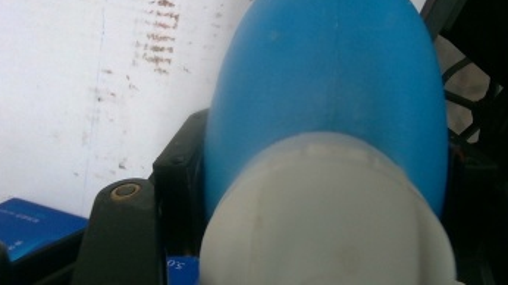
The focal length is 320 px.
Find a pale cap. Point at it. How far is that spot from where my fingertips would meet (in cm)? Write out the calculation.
Where the fingertips would meet: pixel (304, 130), depth ≈ 11.4 cm
Pale cap: pixel (326, 219), depth ≈ 5.7 cm
Ahead = object depth - fingertip depth = 5.7 - 11.4 = -5.7 cm
Right of the fingertips ≈ -0.1 cm
Down from the fingertips ≈ 1.2 cm
Straight-line distance = √(ahead² + right² + down²) = √((-5.7)² + (-0.1)² + 1.2²) = 5.8 cm
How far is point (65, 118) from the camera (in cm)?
34.6
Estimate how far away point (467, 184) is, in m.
0.078
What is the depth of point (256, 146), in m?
0.076
